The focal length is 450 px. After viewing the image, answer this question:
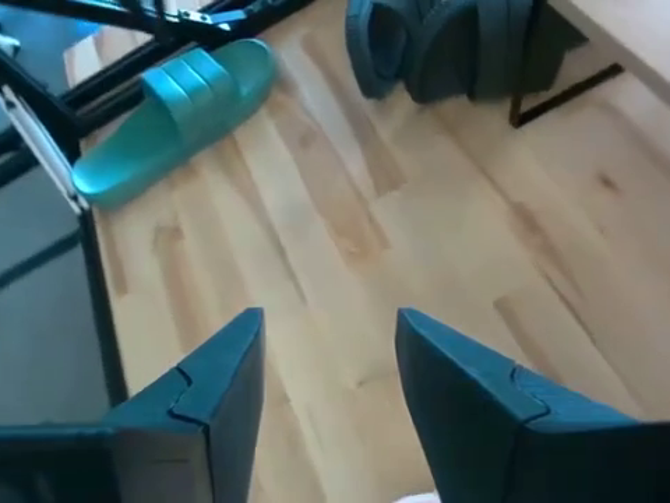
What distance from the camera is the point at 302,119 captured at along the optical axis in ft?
1.571

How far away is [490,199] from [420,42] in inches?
5.65

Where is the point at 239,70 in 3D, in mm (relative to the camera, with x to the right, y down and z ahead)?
(-106, -200, 493)

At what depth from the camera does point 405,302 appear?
0.379m

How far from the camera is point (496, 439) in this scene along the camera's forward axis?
0.067m

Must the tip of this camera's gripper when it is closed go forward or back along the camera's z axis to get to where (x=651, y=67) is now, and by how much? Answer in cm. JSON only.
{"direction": "forward", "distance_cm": 13.6}

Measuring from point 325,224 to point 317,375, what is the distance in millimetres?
137

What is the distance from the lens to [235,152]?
48.5 centimetres

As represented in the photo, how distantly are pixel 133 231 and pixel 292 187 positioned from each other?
0.185 meters

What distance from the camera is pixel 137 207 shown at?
1.613ft

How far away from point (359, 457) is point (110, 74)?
527 mm

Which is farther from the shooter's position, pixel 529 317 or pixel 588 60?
pixel 588 60

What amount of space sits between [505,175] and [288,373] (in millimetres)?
251

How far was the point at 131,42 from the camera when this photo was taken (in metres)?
0.577

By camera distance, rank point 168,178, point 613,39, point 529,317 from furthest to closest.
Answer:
point 168,178 > point 529,317 > point 613,39

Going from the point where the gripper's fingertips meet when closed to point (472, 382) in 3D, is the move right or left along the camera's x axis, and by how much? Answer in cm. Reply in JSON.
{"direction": "right", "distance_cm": 2.0}

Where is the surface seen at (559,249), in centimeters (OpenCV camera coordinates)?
(17.4, -0.2, 36.7)

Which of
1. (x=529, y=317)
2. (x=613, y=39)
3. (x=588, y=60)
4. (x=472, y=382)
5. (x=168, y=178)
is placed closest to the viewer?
(x=472, y=382)

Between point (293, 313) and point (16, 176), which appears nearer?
point (293, 313)

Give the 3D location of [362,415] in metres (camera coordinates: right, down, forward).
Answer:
(0.020, 0.127, 0.353)

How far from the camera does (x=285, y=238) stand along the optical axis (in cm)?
43.0

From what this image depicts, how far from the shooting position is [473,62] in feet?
1.299

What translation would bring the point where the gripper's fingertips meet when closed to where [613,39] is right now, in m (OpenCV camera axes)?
(0.150, -0.134, 0.149)

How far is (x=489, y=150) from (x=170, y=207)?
32.4 cm

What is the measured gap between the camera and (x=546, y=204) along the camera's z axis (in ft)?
1.257

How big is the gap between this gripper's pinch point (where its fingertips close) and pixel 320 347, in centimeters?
27.9
